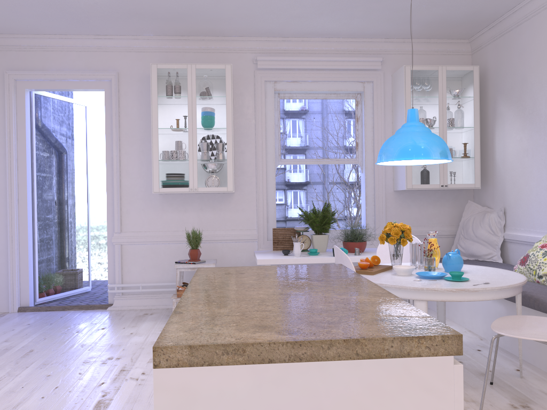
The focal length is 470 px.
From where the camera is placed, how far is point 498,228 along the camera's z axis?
4871 mm

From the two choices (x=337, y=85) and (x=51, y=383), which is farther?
(x=337, y=85)

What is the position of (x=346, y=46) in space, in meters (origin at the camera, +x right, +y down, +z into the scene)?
(0.82, -1.77, 5.30)

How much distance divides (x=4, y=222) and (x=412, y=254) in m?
4.20

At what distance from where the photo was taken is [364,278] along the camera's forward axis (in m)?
1.76

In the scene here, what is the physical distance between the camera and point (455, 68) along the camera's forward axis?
197 inches

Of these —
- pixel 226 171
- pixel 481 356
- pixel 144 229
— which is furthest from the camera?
pixel 144 229

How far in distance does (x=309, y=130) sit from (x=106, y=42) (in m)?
2.40

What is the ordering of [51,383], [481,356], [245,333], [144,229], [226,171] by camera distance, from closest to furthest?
[245,333] < [51,383] < [481,356] < [226,171] < [144,229]

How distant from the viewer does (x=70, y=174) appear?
5819mm

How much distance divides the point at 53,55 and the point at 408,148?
12.8 ft

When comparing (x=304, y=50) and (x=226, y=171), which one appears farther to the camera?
(x=304, y=50)

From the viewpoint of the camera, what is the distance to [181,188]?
4.79 metres

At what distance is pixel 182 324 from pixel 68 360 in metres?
2.78

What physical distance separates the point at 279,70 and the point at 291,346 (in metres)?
4.61

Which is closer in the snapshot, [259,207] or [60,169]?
[259,207]

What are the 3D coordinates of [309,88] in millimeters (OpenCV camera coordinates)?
(405, -1311, 5322)

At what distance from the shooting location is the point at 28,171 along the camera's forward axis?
5.14 meters

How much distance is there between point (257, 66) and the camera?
5.14m

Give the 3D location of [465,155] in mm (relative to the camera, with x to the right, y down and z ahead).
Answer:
(2038, -524, 5026)

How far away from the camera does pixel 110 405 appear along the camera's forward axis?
8.75ft

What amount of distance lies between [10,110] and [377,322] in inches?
200

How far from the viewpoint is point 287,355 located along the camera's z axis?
0.98m
